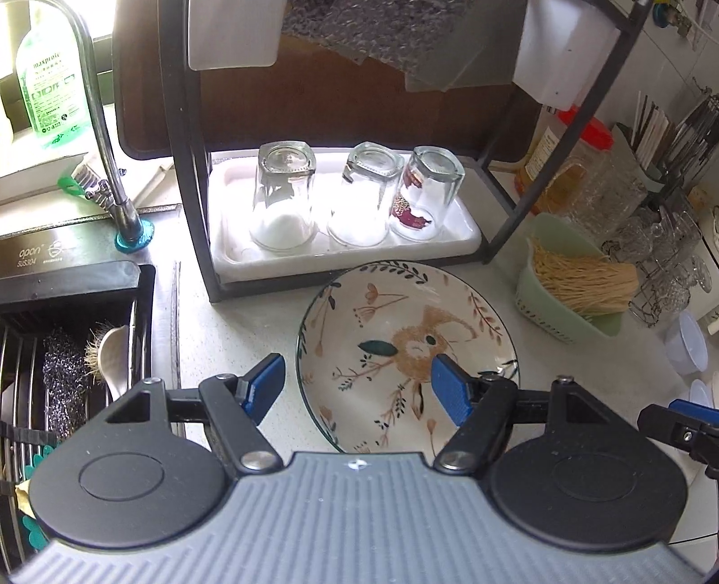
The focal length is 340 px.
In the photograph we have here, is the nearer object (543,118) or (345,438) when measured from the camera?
(345,438)

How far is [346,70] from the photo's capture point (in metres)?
0.223

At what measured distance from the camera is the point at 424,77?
171 mm

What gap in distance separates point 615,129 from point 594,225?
0.841ft

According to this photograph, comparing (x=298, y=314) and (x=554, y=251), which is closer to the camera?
(x=298, y=314)

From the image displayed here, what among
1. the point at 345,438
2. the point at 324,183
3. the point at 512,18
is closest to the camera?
the point at 512,18

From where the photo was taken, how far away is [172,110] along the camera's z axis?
0.122 metres

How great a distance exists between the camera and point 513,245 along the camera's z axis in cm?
39.3

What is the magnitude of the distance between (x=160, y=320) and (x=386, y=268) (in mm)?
201

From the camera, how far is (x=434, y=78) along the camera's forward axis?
173 mm

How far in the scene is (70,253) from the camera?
25.3 centimetres

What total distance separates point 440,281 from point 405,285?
32 mm

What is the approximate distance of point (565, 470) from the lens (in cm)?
5.0

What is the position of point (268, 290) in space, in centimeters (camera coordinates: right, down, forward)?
(-7.7, 0.7, 27.9)

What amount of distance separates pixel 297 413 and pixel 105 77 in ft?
1.368

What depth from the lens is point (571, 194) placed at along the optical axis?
364 millimetres

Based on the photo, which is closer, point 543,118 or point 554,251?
point 554,251

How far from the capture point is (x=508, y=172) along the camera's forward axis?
0.499 m

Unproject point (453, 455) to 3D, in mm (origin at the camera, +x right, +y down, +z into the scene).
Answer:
(19, 36, 61)

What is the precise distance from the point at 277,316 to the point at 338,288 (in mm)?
56

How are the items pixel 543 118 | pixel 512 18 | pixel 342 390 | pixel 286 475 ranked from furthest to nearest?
pixel 543 118
pixel 342 390
pixel 512 18
pixel 286 475

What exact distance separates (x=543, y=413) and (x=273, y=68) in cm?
25.2

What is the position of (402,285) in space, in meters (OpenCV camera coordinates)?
(0.039, 0.002, 0.302)
